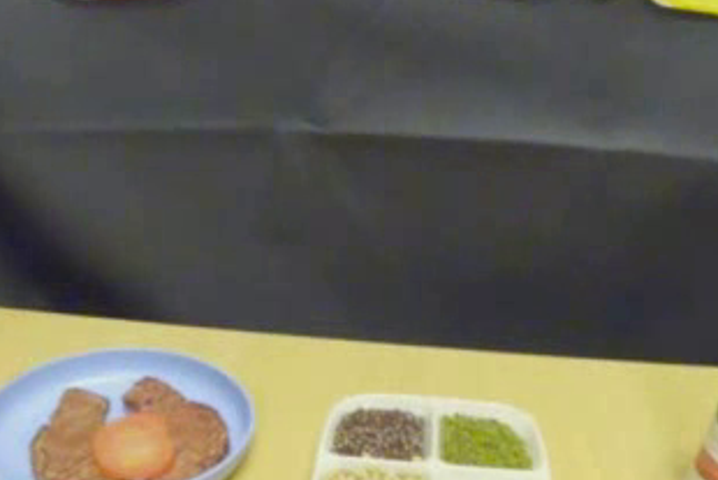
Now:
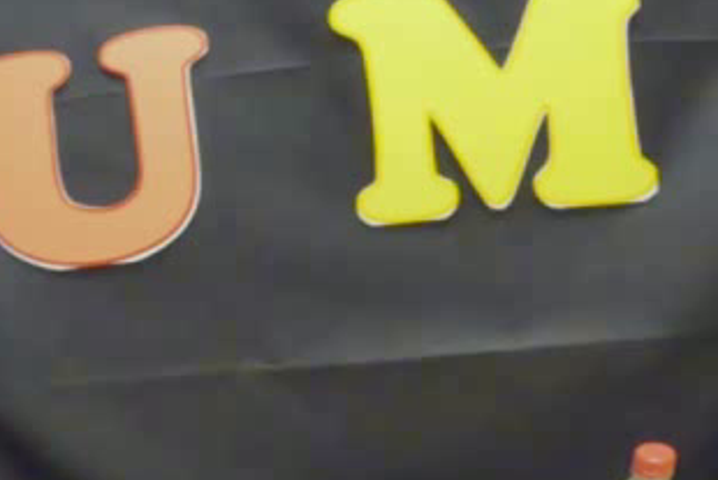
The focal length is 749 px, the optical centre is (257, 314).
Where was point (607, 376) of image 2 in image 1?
[700, 203]
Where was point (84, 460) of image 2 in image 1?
[77, 221]
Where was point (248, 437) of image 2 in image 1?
[278, 219]
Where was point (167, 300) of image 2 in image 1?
[203, 42]
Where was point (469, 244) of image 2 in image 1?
[561, 29]
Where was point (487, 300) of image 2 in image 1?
[576, 90]
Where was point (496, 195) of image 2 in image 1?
out of view
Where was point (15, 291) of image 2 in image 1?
[24, 22]
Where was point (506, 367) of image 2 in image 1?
[589, 172]
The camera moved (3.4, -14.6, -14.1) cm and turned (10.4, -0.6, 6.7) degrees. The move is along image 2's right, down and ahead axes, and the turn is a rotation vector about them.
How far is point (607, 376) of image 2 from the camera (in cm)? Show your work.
Same point in image 1: (700, 203)
Lens distortion: too large to triangulate
Estimated depth ≈ 83.2 cm
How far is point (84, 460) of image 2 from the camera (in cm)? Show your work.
Same point in image 1: (77, 221)
Lens distortion: too large to triangulate
Estimated depth ≈ 92.8 cm
